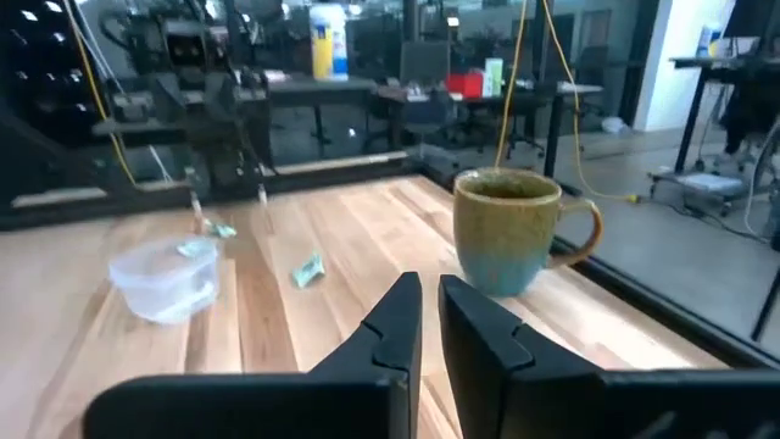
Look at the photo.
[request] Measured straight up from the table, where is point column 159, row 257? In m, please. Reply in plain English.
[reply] Its height is 0.044 metres.
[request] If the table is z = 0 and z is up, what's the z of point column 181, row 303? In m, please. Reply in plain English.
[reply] Its height is 0.020 metres.
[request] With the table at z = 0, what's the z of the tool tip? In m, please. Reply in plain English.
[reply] The tips are 0.179 metres up.
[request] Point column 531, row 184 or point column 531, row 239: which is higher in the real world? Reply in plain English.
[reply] Point column 531, row 184 is higher.
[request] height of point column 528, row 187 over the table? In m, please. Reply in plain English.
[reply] It's 0.102 metres up.
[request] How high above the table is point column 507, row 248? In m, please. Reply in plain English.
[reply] Its height is 0.066 metres.
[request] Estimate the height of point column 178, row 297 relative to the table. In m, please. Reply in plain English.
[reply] Its height is 0.028 metres.
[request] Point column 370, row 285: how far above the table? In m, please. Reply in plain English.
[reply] It's 0.000 metres up.
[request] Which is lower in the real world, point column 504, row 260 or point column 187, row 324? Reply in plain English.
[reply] It's point column 187, row 324.
